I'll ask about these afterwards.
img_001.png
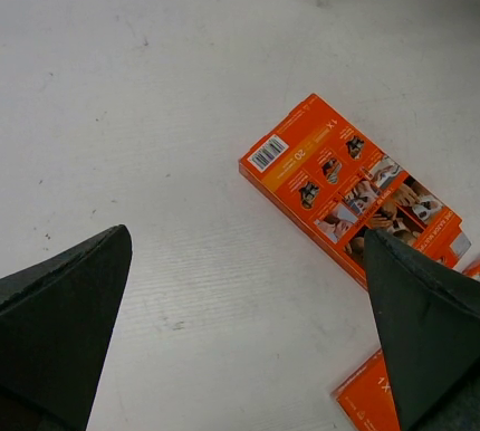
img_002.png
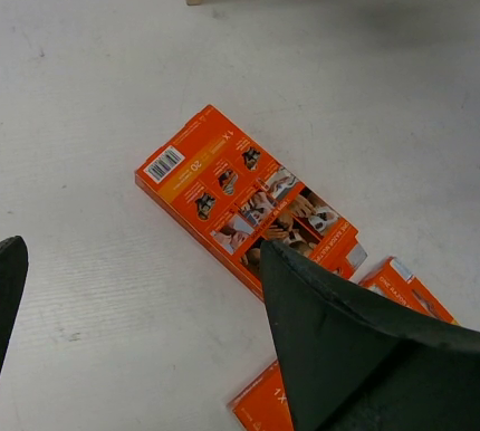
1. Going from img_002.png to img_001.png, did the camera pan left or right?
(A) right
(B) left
(B) left
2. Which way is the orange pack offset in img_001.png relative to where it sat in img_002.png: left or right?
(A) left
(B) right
(B) right
